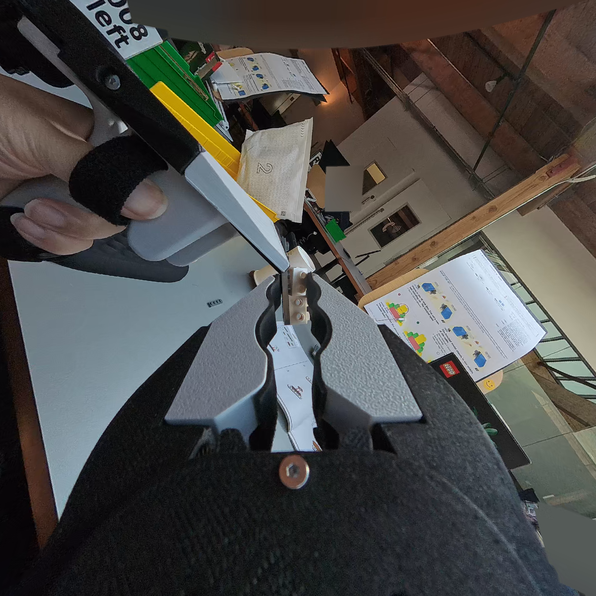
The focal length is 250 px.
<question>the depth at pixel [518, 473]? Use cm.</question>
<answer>347.7 cm</answer>
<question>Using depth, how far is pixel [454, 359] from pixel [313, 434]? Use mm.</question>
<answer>304 mm</answer>
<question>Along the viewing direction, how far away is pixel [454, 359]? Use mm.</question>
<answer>484 mm</answer>
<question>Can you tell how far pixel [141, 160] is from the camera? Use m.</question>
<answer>0.108 m</answer>
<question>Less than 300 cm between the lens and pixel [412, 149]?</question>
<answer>no</answer>
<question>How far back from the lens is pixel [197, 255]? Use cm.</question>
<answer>15.5 cm</answer>
